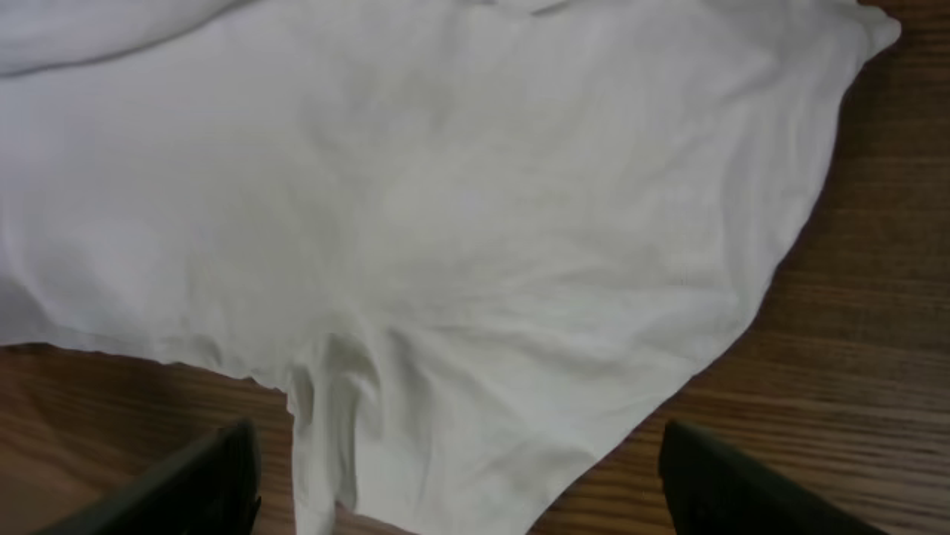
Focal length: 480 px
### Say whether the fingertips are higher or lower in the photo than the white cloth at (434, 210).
In the photo, the fingertips appear lower than the white cloth at (434, 210).

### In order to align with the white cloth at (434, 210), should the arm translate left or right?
It's left for the white cloth at (434, 210).

